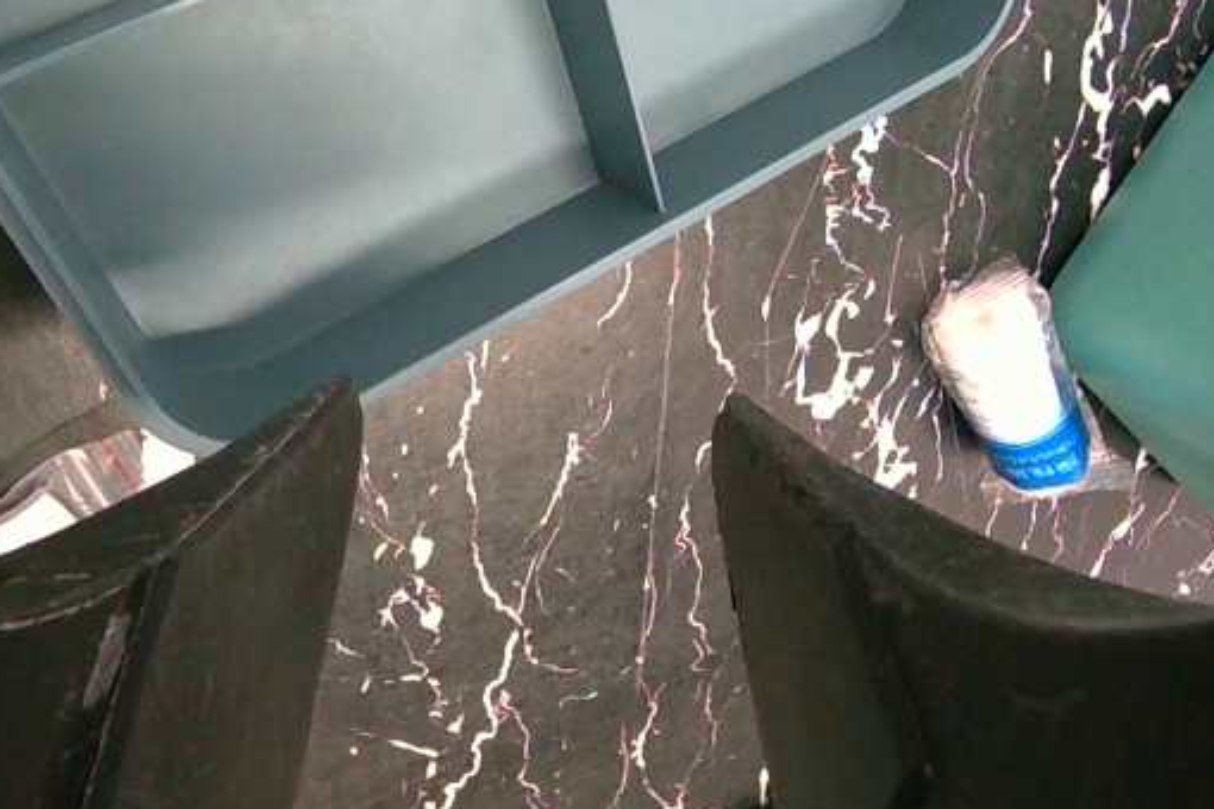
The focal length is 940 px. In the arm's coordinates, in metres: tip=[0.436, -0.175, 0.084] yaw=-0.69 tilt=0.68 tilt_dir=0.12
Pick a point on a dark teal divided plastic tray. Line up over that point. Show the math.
Dark teal divided plastic tray: at (396, 167)
Where the gripper would land: (430, 314)
Gap right in the picture ≈ 0.002 m
Gap up in the picture ≈ 0.025 m
Picture right, in the arm's axes = (cos(yaw), sin(yaw)) = (cos(-0.69), sin(-0.69)) = (0.771, -0.637)
Picture up, in the arm's axes = (-sin(yaw), cos(yaw)) = (0.637, 0.771)
Move = gap right × picture right + gap up × picture up = 0.002 × (0.771, -0.637) + 0.025 × (0.637, 0.771) = (0.017, 0.018) m
Goal = tip + move = (0.436, -0.175) + (0.017, 0.018) = (0.453, -0.157) m
Distance to move = √(0.017² + 0.018²) = 0.025 m
Lined up to begin with (within 0.02 m)? 0.025 ≥ 0.02, so no
